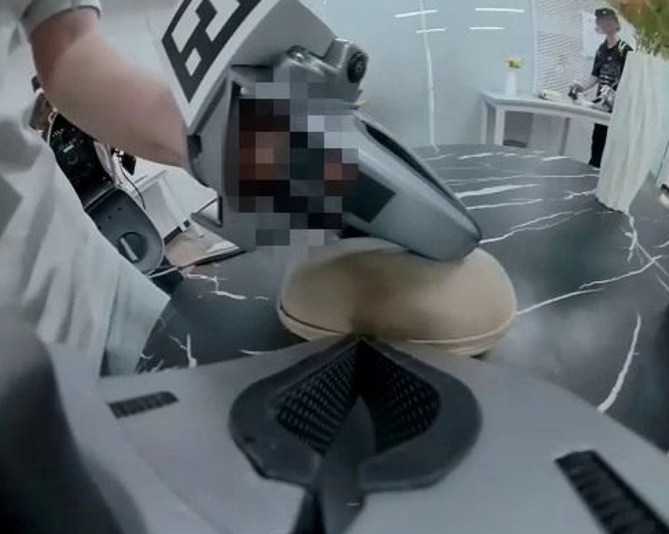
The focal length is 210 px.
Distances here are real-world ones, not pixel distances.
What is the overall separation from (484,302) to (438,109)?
2.540m

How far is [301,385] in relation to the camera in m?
0.057

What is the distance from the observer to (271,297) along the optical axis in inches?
8.07

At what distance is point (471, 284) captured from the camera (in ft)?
0.341

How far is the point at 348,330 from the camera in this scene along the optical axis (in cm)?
11.6

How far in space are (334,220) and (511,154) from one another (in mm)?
444

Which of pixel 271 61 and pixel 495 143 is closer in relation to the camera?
pixel 271 61

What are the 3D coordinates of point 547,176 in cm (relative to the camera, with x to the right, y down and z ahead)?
(34.6, -13.9, 21.1)

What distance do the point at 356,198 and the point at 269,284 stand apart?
0.153 metres

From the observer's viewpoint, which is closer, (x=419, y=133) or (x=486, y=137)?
(x=486, y=137)

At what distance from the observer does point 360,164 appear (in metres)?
0.087

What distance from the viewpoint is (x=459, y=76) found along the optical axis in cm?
130.3

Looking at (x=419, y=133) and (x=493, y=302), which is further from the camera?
(x=419, y=133)

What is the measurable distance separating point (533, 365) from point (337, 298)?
5.36 inches

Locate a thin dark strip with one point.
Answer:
(326, 496)

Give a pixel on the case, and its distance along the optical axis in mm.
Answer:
[399,297], 104 mm

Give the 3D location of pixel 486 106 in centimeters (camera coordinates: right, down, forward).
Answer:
(146.4, -155.2, 131.6)

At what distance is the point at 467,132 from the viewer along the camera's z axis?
5.510ft

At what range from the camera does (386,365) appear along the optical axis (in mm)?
75
